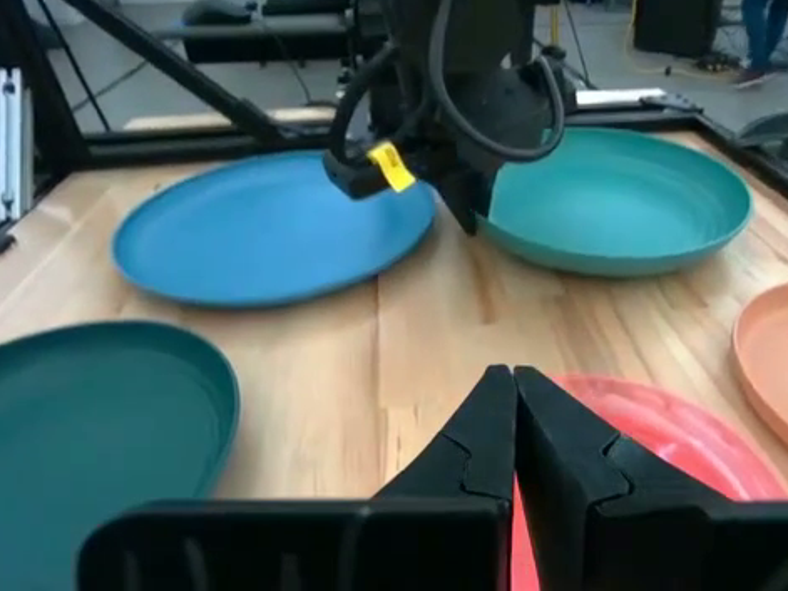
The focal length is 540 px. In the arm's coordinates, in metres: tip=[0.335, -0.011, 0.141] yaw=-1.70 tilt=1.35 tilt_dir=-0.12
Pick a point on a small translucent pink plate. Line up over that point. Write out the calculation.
Small translucent pink plate: at (671, 441)
Going straight down, the gripper lands: below the image
Gap right in the image ≈ 0.096 m
Gap up in the image ≈ 0.114 m
Image right, in the arm's axes = (cos(yaw), sin(yaw)) = (cos(-1.70), sin(-1.70)) = (-0.129, -0.992)
Image up, in the arm's axes = (-sin(yaw), cos(yaw)) = (0.992, -0.129)
Move = gap right * image right + gap up * image up = 0.096 * (-0.129, -0.992) + 0.114 * (0.992, -0.129) = (0.101, -0.110) m
Goal = tip + move = (0.335, -0.011) + (0.101, -0.110) = (0.436, -0.121) m
Distance to move = sqrt(0.101^2 + (-0.110)^2) = 0.149 m
Lined up before the move (within 0.02 m)? 0.149 >= 0.02, so no
